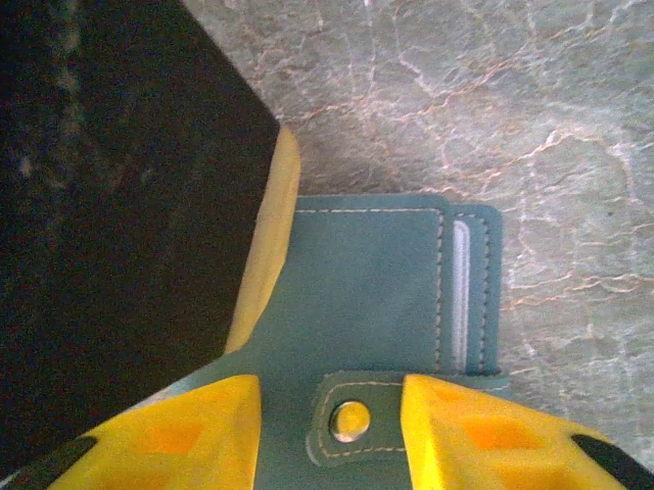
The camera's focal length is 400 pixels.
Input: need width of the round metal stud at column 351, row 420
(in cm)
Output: around 1 cm
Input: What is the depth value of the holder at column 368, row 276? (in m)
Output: around 0.09 m
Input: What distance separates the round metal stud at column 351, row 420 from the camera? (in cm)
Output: around 9 cm
